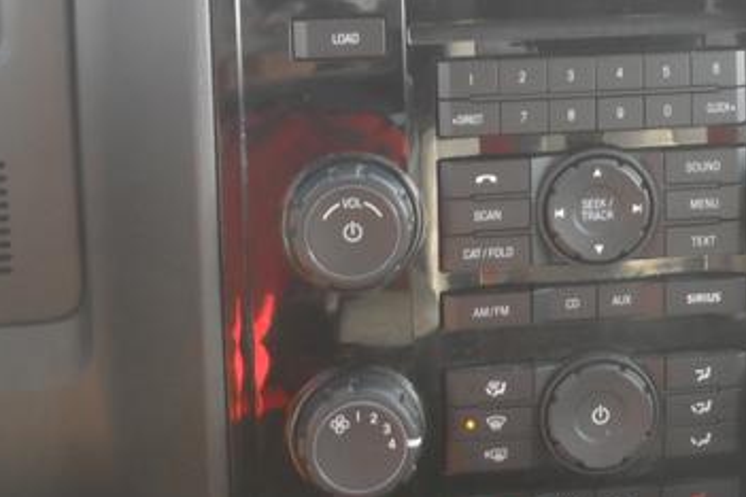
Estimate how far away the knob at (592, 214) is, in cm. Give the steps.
Endpoints: (541, 205), (655, 205)
True span ≈ 4.3 cm
Span in the image = 655 - 541 = 114 px
Focal length ≈ 1610 px
Depth = focal length · true span / span in the image = 1610 · 4.3 / 114 = 60.7 cm
